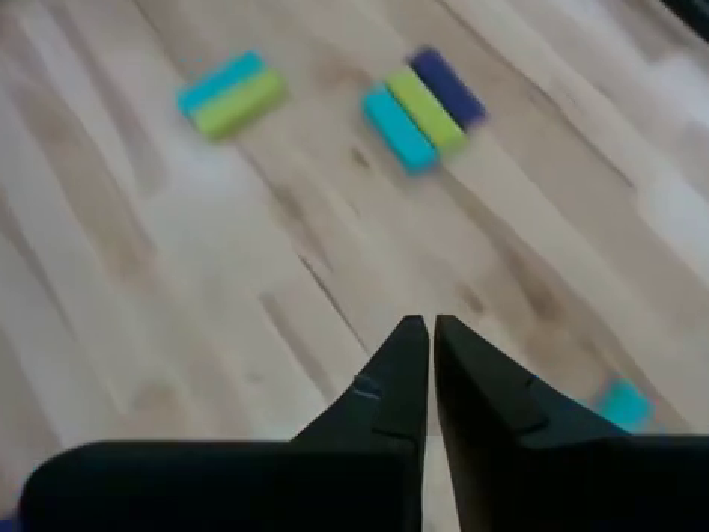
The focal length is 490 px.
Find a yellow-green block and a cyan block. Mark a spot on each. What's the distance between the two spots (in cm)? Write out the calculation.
Yellow-green block: at (440, 127), depth ≈ 37.4 cm
Cyan block: at (241, 67), depth ≈ 40.3 cm
Gap in the image plane ≈ 17.1 cm
Depth gap = 40.3 - 37.4 = 2.9 cm
Total distance = √(gap in the image plane² + depth gap²) = √(17.1² + 2.9²) = 17.3 cm
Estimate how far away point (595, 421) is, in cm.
6.3
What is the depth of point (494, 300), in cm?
35.4
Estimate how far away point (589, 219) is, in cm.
36.2
